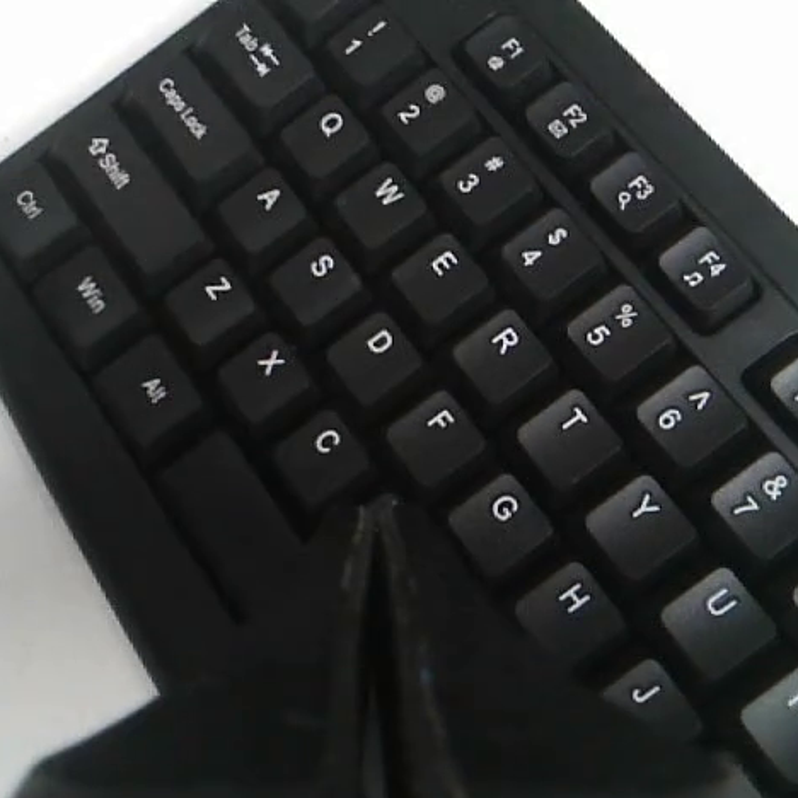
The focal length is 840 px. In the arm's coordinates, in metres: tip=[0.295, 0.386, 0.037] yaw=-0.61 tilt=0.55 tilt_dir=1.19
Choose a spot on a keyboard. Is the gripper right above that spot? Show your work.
Keyboard: at (355, 251)
Spot straight below the gripper: (391, 593)
Error right in the picture ≈ -0.007 m
Error up in the picture ≈ 0.064 m
Picture right, in the arm's axes = (cos(yaw), sin(yaw)) = (cos(-0.61), sin(-0.61)) = (0.820, -0.573)
Picture up, in the arm's axes = (-sin(yaw), cos(yaw)) = (0.573, 0.820)
Move = error right × picture right + error up × picture up = -0.007 × (0.820, -0.573) + 0.064 × (0.573, 0.820) = (0.031, 0.056) m
Target = tip + move = (0.295, 0.386) + (0.031, 0.056) = (0.326, 0.442) m
Distance to move = √(0.031² + 0.056²) = 0.064 m
Lined up (within 0.02 m)? 0.064 ≥ 0.02, so no
